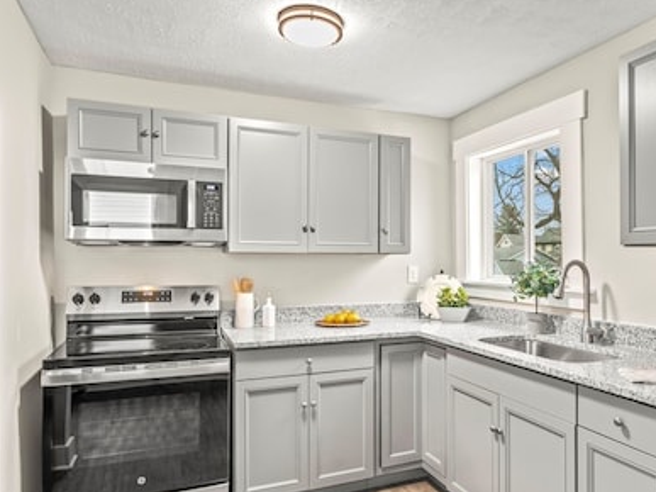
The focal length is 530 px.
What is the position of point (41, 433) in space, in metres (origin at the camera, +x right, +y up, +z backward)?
(-1.27, -0.84, -2.49)

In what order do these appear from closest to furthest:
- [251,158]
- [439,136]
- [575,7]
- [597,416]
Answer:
[597,416] < [575,7] < [251,158] < [439,136]

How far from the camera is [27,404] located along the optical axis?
2.39 metres

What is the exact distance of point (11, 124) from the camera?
223 cm

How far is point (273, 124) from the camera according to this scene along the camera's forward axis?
315 centimetres

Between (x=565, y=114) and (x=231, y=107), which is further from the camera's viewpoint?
(x=231, y=107)

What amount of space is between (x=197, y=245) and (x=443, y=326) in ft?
5.01

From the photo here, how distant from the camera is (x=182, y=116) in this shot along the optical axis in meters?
3.00

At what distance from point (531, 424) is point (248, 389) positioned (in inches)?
53.9

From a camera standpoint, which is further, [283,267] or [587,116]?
[283,267]

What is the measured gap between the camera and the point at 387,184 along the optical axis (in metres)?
3.36

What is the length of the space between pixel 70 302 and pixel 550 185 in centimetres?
276

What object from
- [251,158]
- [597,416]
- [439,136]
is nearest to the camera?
[597,416]

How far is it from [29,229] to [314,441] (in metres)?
1.67

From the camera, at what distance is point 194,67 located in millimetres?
3044

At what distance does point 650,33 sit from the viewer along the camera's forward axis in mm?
2240

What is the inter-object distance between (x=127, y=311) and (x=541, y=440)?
2.23m

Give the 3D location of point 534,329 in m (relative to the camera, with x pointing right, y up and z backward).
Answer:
(1.12, -0.45, -2.71)

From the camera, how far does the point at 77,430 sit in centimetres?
239

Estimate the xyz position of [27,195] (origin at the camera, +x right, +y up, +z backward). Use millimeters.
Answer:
(-1290, 213, -2480)

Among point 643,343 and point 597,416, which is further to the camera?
point 643,343

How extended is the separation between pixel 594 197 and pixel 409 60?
1204 millimetres

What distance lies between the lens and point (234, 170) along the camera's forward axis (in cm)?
306
